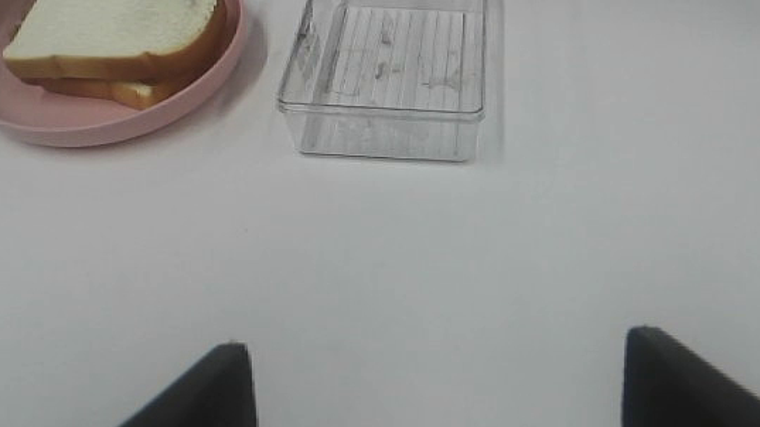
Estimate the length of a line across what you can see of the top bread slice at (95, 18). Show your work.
Real size ≈ 12.8 cm
Edge pixels: (26, 17), (212, 21)
Size in the image = √((212 - 26)² + (21 - 17)²) = 186 px
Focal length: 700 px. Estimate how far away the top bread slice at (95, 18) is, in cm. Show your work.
Depth = focal length · real size / size in the image = 700 · 12.8 / 186 = 48.2 cm
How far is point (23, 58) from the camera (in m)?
0.470
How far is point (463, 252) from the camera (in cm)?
42.5
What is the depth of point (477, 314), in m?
0.397
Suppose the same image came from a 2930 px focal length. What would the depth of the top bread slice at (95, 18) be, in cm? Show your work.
Depth = focal length · real size / size in the image = 2930 · 12.8 / 186 = 201.6 cm
